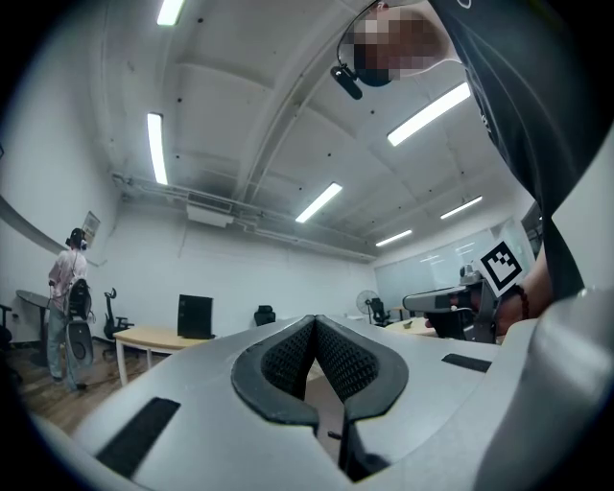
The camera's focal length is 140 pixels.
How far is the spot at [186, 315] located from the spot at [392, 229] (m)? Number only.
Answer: 6.206
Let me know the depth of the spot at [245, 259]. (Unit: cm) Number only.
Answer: 320.5
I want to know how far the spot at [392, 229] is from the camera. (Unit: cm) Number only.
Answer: 523.6
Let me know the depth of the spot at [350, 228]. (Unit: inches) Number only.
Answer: 206.1
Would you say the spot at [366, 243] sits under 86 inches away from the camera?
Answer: No
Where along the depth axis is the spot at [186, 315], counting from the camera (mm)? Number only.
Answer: 1187
